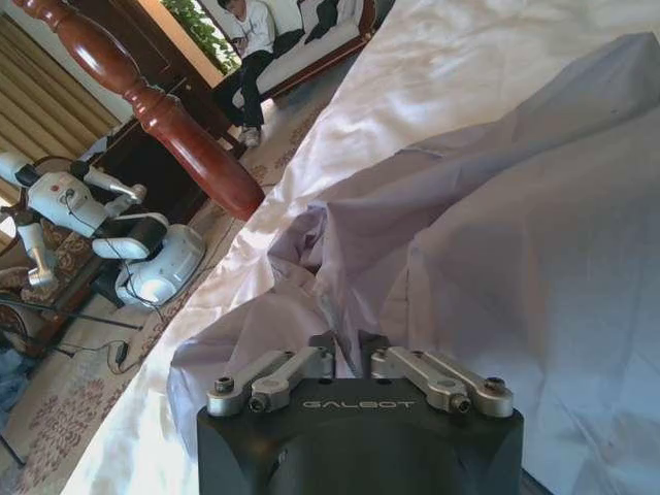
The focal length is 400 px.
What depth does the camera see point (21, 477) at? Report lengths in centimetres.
200.5 centimetres.
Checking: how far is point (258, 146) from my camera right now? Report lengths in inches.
141.2 inches.
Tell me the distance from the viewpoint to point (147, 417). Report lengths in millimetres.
445 millimetres.
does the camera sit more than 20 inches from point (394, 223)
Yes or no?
No.
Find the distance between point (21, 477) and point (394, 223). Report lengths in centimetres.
258.9 centimetres.
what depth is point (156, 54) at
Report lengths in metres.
4.524 metres.
